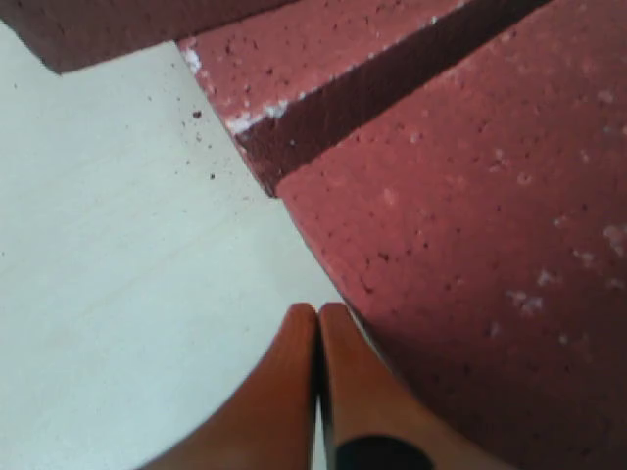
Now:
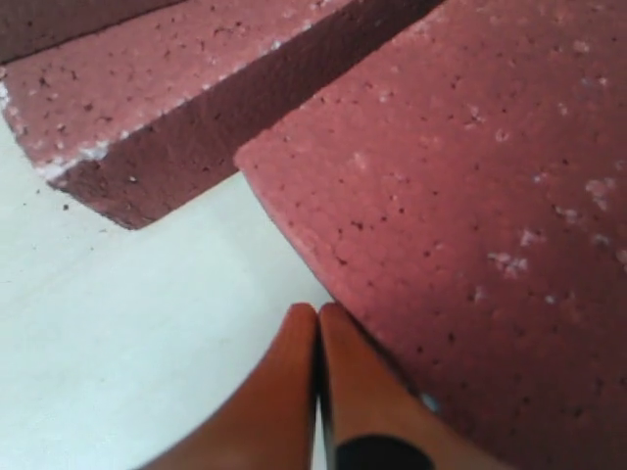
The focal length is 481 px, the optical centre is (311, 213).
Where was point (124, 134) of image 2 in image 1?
[302, 95]
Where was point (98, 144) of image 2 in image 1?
[279, 103]
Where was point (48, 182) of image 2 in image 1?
[235, 135]
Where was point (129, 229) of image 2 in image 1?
[270, 197]
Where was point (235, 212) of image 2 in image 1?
hidden
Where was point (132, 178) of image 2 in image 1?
[292, 142]
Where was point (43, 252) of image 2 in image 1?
[191, 214]
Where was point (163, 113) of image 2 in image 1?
[334, 77]
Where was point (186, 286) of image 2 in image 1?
hidden
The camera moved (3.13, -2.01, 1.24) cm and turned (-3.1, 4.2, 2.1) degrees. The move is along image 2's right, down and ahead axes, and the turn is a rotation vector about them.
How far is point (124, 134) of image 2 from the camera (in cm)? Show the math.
Same point in image 1: (302, 95)
Lens distortion: small
Without the rotation = (302, 95) rotated by (3.1, -4.2, -2.1) degrees = (261, 67)
Parallax in x = 261 - 124 = 137 px
Pixels from centre = 261 - 311 = -50 px
Depth = (focal length · move right - pixels from centre · move ahead) / parallax = (481 · 3.13 - (-50) · 1.24) / 137 = (1505.53 - (-62)) / 137 = 1567.53 / 137 = 11.4 cm
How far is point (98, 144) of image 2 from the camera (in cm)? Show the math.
Same point in image 1: (279, 103)
Lens distortion: small
Without the rotation = (279, 103) rotated by (3.1, -4.2, -2.1) degrees = (238, 76)
Parallax in x = 238 - 98 = 140 px
Pixels from centre = 238 - 311 = -73 px
Depth = (focal length · move right - pixels from centre · move ahead) / parallax = (481 · 3.13 - (-73) · 1.24) / 140 = (1505.53 - (-90.52)) / 140 = 1596.05 / 140 = 11.4 cm
